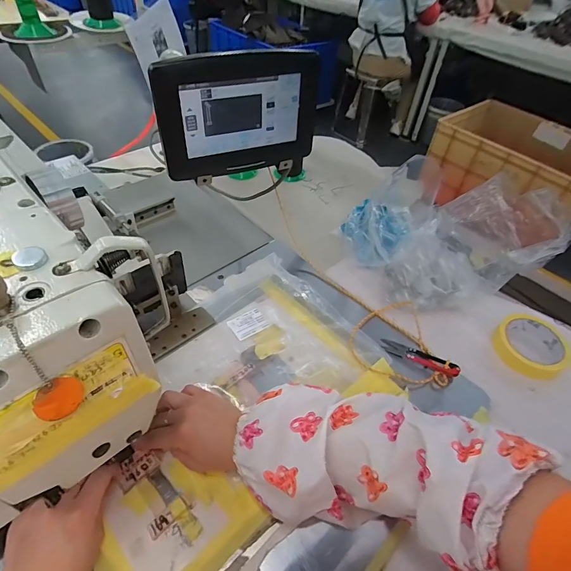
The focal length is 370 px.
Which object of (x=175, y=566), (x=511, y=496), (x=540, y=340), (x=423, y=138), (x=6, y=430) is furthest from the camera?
(x=423, y=138)

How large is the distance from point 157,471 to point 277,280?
0.307m

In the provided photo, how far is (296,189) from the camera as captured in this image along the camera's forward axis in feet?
2.595

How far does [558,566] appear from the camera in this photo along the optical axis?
21.8 cm

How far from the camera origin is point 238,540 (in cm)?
34.7

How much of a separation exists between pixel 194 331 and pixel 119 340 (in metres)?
0.283

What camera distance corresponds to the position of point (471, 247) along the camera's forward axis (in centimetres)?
65.3

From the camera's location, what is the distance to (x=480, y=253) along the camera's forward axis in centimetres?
64.3

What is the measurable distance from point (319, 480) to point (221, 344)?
0.235 m

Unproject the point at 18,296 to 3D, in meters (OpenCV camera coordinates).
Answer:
(-0.149, 0.006, 0.207)

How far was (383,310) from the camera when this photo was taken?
566mm

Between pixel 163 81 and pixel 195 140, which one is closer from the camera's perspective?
pixel 163 81

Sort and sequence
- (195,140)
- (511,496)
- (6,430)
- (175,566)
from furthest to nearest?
(195,140), (175,566), (511,496), (6,430)

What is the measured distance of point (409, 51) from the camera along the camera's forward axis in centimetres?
226.9

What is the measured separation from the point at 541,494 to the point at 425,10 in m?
2.663

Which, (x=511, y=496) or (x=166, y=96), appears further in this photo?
(x=166, y=96)

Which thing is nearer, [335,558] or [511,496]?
[511,496]

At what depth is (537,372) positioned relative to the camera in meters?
0.504

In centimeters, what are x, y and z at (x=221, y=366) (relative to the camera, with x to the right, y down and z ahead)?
(-8.3, 10.4, 47.6)

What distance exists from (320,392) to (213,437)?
0.116 m

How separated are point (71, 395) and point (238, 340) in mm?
296

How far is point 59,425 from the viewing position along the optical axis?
0.221 m

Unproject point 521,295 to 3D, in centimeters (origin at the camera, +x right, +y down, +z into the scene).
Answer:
(38.8, 1.7, 60.9)
